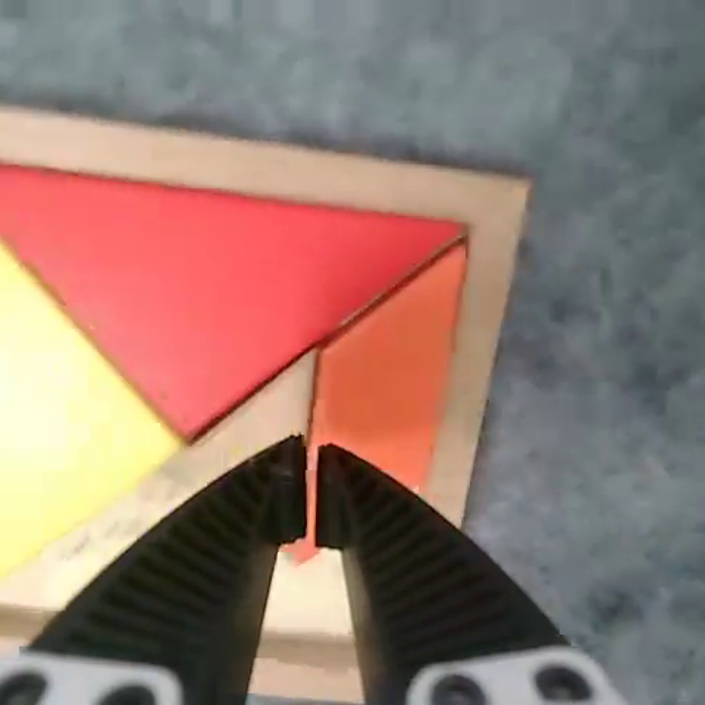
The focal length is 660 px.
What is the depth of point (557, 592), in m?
0.156
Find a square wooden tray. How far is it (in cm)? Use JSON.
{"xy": [494, 294], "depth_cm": 13.0}
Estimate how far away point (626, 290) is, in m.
0.138
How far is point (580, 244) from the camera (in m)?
0.135
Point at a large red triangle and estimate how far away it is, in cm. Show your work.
Position in the image: (216, 279)
Opposite edges: (173, 428), (204, 189)
Span in the image = sqrt((204 - 173)^2 + (428 - 189)^2) = 241 px
True span: about 4.7 cm
Depth = focal length * true span / span in the image = 660 * 4.7 / 241 = 12.9 cm
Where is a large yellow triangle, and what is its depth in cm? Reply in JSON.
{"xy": [11, 395], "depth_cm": 13.2}
